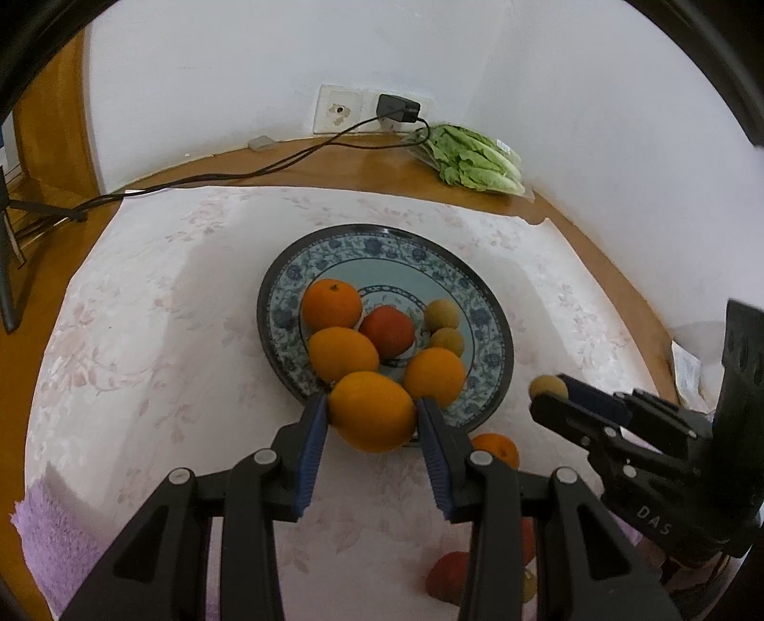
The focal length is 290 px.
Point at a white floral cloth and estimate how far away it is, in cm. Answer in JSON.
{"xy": [157, 378], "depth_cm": 13.7}
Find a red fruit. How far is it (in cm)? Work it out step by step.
Pixel: (386, 326)
Edges: (373, 310), (405, 351)
Apparent span = √((405 - 373)² + (351 - 310)²) = 52 px
Real span ≈ 3.0 cm
Distance from the camera = focal length · real span / apparent span = 290 · 3.0 / 52 = 16.7 cm
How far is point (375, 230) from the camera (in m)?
0.235
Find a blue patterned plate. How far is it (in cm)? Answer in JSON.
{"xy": [399, 268], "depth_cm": 23.2}
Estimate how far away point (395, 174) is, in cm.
36.8
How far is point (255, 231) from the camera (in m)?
0.230
